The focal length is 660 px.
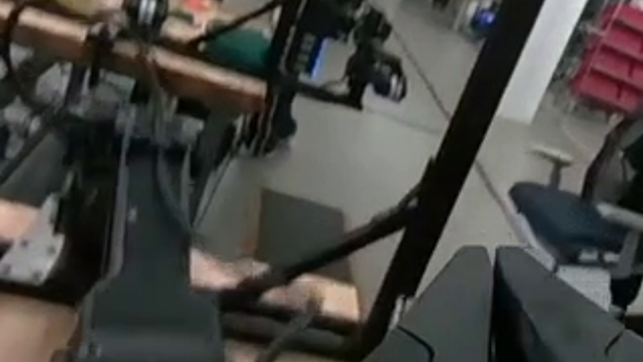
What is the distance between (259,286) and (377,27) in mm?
1154

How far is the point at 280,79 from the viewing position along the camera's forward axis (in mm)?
1875

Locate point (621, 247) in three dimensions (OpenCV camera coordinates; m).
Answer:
(1.304, 0.293, 2.687)

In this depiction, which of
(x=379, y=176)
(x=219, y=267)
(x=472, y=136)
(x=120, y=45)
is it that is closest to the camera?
(x=472, y=136)

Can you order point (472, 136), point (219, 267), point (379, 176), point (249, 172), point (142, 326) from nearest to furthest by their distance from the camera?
point (142, 326) → point (472, 136) → point (219, 267) → point (249, 172) → point (379, 176)

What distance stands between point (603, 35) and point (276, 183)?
3.33 m

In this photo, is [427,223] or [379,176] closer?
[427,223]

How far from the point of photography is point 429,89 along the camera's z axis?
499.1 centimetres

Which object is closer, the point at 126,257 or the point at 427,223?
the point at 126,257

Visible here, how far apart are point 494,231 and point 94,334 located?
134.84 inches

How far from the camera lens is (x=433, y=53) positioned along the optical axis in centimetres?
526.2

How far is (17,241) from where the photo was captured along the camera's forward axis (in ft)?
2.82

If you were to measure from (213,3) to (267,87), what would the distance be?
60.3 centimetres

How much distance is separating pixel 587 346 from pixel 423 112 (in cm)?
504.4

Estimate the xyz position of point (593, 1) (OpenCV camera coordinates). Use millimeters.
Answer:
(2300, -1531, 5229)

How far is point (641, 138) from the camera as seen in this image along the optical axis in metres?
2.71

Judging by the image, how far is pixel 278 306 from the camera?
2.983 ft

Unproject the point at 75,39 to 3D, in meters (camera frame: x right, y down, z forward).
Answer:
(-0.581, -0.344, 1.694)

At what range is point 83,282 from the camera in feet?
2.65

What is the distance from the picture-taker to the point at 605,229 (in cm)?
273.0

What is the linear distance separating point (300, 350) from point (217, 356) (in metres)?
0.56

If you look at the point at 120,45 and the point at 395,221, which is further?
the point at 120,45

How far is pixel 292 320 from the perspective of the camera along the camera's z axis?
2.920ft
